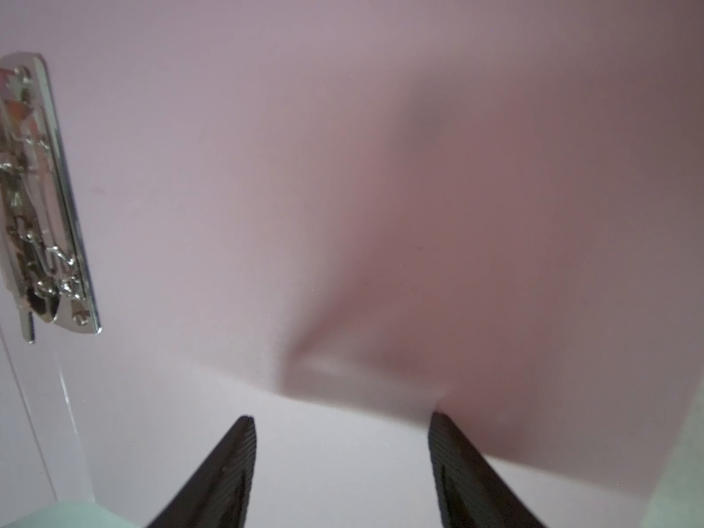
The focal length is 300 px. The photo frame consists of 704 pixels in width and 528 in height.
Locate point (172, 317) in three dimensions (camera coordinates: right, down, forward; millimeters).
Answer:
(-69, 19, 111)

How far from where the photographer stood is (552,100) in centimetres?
6.9

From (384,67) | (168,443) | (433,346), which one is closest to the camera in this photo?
(384,67)

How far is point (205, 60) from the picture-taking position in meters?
0.080

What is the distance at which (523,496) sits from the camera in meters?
0.099

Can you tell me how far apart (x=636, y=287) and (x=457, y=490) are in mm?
65

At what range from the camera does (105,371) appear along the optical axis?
5.12 inches

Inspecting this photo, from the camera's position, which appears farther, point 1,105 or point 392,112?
point 1,105

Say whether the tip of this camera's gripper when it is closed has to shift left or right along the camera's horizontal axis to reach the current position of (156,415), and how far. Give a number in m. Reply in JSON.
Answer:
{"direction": "left", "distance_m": 0.083}

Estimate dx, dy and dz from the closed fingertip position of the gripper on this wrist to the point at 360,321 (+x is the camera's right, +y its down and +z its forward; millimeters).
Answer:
(8, -33, 1)

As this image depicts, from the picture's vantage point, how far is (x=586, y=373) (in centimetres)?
8.5

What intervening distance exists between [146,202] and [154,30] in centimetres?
4.8

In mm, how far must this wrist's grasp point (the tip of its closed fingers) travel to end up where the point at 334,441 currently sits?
21

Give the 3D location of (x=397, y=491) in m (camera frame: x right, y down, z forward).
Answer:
(0.016, 0.079, 0.111)

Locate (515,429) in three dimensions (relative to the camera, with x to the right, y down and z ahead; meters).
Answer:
(0.050, 0.048, 0.094)

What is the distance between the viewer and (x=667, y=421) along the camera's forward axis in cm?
8.4

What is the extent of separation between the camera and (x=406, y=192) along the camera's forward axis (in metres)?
0.080

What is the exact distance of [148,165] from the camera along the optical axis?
9.4cm

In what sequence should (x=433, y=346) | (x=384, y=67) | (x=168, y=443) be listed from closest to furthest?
(x=384, y=67) → (x=433, y=346) → (x=168, y=443)

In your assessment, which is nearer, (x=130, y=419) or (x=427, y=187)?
(x=427, y=187)

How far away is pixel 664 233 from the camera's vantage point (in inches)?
2.83

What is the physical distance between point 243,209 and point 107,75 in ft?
0.189

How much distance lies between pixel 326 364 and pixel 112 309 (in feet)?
0.301

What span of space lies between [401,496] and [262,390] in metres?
0.063

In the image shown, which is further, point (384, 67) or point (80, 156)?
point (80, 156)

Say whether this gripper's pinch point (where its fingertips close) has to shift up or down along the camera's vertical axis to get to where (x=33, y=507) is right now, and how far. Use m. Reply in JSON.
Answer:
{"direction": "down", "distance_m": 0.098}
